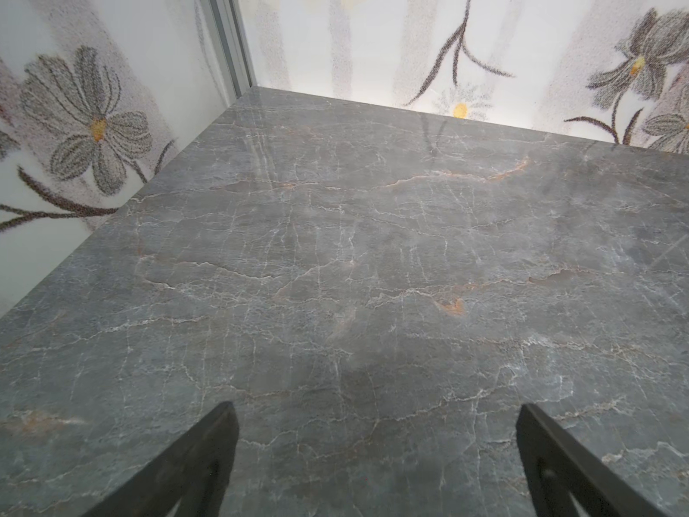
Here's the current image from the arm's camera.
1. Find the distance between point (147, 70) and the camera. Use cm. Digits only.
31.6
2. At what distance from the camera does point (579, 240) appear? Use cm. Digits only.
22.9
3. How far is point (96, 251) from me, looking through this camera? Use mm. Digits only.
236
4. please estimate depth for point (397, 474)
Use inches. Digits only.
5.5
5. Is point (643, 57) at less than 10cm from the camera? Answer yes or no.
no
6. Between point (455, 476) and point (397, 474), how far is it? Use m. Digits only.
0.029
